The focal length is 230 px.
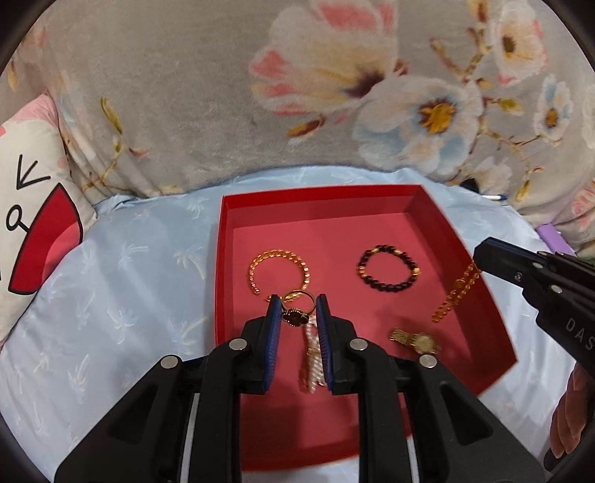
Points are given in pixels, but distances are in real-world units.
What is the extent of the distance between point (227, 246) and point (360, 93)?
0.814 feet

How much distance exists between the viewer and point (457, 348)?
0.172 m

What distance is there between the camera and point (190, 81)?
0.209 meters

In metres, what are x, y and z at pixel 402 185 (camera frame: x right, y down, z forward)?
(0.130, -0.068, 0.256)

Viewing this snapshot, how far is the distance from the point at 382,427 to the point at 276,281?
184 mm

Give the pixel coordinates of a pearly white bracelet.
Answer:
(312, 362)

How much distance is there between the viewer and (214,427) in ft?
0.135

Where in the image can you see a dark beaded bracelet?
[386,271]

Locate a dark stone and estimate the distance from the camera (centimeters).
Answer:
(294,314), 12.9 centimeters

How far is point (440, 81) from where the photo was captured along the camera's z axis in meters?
0.207

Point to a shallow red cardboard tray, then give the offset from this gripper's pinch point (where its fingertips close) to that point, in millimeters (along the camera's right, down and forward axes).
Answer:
(440, 241), offset (169, -34, 103)

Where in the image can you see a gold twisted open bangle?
(277, 269)

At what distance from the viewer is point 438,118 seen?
0.846 feet

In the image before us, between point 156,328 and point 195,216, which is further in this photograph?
point 195,216

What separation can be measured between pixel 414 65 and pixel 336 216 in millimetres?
230

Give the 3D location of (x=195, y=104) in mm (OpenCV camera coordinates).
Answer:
(-133, -178, 237)

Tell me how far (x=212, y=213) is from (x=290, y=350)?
20.4 cm

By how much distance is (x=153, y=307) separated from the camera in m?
0.195

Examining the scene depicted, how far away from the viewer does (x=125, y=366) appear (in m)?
0.148

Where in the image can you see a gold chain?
(455, 293)

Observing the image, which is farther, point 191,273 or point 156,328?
point 191,273

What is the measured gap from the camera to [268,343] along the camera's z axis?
0.082 m
